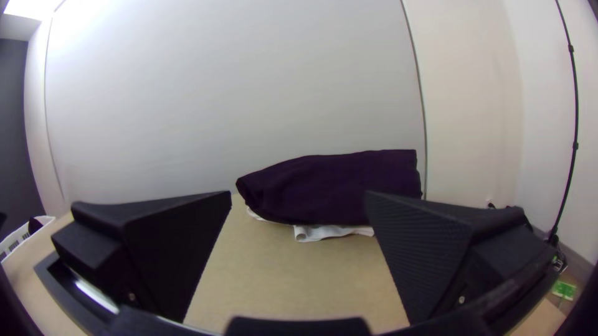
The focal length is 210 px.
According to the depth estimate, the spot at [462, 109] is 65.4 centimeters from the camera.
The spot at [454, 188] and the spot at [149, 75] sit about 128.9 centimeters from each other.
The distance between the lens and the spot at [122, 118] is 60.1 centimeters.
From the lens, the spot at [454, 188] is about 74.1 centimeters away.
